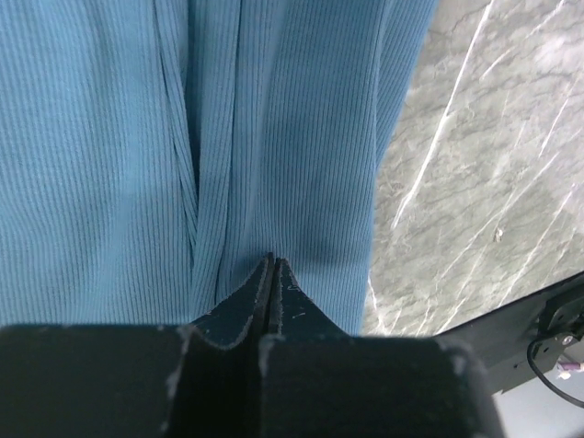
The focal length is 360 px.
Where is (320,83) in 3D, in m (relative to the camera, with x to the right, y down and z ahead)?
(0.010, -0.047, 0.125)

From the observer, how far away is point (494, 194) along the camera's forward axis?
0.197m

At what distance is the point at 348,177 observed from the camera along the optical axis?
0.139 m

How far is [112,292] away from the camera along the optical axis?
0.437ft

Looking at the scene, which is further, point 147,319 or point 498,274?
point 498,274

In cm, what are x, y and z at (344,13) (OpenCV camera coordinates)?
(1.7, -6.7, 11.7)

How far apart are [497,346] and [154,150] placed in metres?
0.295

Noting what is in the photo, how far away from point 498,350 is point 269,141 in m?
0.273

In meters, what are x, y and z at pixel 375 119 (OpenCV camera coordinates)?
(0.031, -0.037, 0.135)

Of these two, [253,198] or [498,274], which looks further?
[498,274]

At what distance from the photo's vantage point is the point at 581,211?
0.784ft

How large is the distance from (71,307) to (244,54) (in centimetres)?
10.9

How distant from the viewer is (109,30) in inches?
3.87

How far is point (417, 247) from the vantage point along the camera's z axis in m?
0.194

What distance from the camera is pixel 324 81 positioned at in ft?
0.411

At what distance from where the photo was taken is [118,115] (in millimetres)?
110

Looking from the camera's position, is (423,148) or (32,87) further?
(423,148)

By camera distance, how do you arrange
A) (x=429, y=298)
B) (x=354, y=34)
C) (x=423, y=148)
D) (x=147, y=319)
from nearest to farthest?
(x=354, y=34)
(x=147, y=319)
(x=423, y=148)
(x=429, y=298)

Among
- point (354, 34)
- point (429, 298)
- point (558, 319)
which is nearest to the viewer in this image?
point (354, 34)

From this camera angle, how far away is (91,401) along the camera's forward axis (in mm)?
29

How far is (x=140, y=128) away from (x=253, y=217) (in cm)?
5.0

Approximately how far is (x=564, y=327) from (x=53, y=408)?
0.370 m

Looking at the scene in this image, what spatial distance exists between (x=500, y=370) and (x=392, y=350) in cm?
34.6
